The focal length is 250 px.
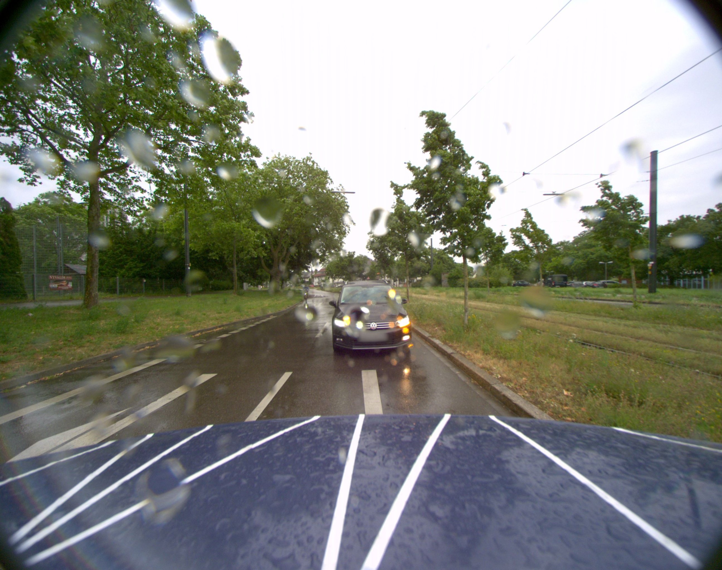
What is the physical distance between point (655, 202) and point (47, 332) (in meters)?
34.8

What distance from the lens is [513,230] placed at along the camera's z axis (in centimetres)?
1767

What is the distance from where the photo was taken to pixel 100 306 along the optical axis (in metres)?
9.82

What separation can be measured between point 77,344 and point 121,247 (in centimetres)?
1910

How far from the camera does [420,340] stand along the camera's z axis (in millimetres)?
6991

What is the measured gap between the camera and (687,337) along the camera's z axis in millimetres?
6898

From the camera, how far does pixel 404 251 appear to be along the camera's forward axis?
1380 centimetres

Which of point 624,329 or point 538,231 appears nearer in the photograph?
point 624,329

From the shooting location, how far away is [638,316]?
9692mm

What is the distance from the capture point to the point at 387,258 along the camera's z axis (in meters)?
20.9

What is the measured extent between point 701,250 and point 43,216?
7944 centimetres

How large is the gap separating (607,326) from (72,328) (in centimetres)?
1727

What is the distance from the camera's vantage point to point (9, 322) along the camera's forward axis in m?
7.78

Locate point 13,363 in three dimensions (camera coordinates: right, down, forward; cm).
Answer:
(-696, 152, 505)

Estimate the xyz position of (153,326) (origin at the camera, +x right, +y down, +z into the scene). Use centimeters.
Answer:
(-717, 134, 871)

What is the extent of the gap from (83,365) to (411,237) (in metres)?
12.7

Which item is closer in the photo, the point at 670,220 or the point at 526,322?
the point at 526,322

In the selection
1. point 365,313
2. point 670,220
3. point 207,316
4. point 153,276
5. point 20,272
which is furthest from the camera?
point 670,220

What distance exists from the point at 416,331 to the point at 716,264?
4870 cm

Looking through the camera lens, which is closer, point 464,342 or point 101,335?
point 464,342

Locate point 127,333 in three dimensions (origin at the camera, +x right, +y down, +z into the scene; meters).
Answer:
(-6.92, 1.35, 7.45)

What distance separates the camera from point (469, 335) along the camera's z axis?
22.1 feet

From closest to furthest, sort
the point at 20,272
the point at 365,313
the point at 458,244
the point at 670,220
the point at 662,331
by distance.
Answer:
the point at 365,313
the point at 458,244
the point at 662,331
the point at 20,272
the point at 670,220
